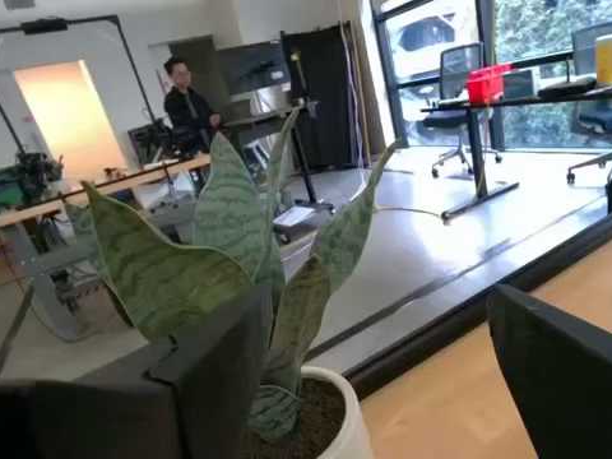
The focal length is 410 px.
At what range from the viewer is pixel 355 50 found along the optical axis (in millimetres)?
4609

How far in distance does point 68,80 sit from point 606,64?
13.156 feet

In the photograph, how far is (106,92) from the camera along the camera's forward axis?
406.6cm

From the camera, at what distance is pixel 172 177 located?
2.72 m

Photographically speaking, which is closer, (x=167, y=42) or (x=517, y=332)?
(x=517, y=332)

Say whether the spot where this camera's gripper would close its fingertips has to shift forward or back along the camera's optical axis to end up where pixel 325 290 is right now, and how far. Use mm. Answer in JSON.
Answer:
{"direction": "forward", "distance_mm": 86}

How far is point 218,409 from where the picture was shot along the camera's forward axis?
7.4 centimetres

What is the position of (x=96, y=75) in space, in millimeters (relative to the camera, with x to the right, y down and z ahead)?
(-1955, -1439, 4055)

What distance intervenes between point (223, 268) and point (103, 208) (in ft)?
0.17

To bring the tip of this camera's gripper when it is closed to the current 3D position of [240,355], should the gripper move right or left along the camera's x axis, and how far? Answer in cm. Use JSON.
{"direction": "left", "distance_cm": 3.3}

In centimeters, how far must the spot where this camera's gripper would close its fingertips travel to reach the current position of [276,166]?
11.1

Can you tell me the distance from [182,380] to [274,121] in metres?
3.54

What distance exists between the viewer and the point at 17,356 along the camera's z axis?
2.81 meters

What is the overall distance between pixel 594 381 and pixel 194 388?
6.3 cm

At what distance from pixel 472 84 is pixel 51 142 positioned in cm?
345.0

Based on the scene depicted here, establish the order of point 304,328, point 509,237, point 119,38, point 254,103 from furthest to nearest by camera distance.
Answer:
point 119,38 → point 254,103 → point 509,237 → point 304,328

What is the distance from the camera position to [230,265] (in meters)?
0.17

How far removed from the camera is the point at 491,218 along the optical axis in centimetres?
279.6

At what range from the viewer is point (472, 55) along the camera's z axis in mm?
3574

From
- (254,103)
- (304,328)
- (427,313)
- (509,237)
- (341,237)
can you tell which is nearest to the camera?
(304,328)

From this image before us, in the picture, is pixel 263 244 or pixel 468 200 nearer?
pixel 263 244

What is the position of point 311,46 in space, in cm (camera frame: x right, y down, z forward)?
(6.7, -196.2, 444.7)

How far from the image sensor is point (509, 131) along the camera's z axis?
12.907 feet

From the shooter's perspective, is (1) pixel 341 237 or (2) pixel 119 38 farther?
(2) pixel 119 38

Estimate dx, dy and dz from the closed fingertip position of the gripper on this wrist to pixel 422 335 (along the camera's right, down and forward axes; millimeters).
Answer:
(87, 78, 263)

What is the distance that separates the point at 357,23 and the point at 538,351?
206.97 inches

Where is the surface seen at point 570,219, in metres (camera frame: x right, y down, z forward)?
(1.671, -0.061, 2.451)
